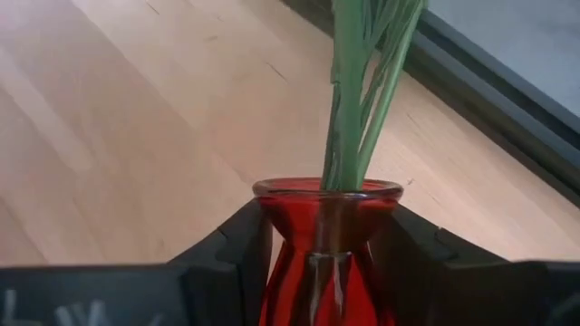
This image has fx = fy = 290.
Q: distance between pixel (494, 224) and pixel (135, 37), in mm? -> ~174mm
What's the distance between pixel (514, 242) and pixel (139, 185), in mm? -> The distance is about 152mm.
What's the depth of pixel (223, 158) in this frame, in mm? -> Looks like 124mm.
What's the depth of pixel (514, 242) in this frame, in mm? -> 112mm.
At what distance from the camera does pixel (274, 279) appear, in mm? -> It's about 86mm away.
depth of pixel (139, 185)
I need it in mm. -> Approximately 123mm.
